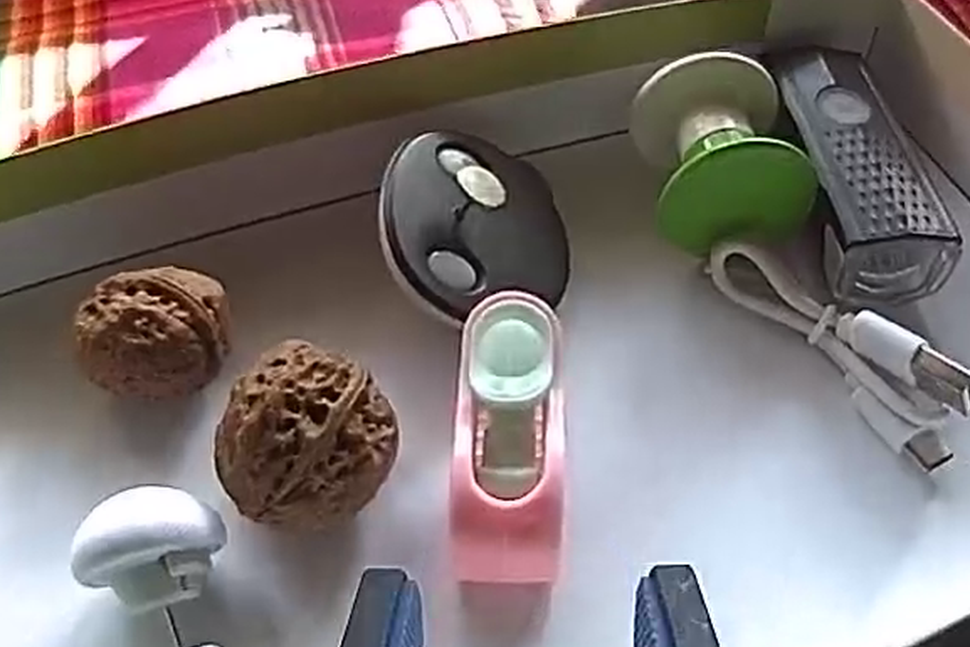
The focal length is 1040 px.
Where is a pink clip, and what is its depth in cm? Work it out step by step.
Location: (508, 350)
Opposite edges: (454, 437), (562, 437)
Span in the image = 562 - 454 = 108 px
Real span ≈ 1.7 cm
Distance from the camera = focal length · real span / span in the image = 1040 · 1.7 / 108 = 16.4 cm
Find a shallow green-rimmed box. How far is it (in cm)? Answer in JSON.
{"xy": [723, 449], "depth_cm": 18.8}
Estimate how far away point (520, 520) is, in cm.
15.6
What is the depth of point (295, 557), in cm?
17.1
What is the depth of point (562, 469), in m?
0.160
